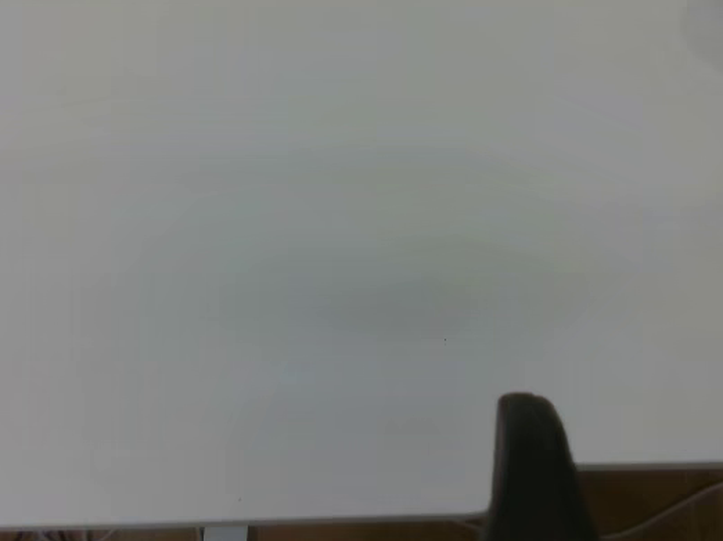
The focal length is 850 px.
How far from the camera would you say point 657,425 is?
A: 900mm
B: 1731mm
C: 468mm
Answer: C
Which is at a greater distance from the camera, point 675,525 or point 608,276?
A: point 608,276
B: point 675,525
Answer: B
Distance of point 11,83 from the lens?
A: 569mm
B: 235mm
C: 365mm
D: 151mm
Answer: A
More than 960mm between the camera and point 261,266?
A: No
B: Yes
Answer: A
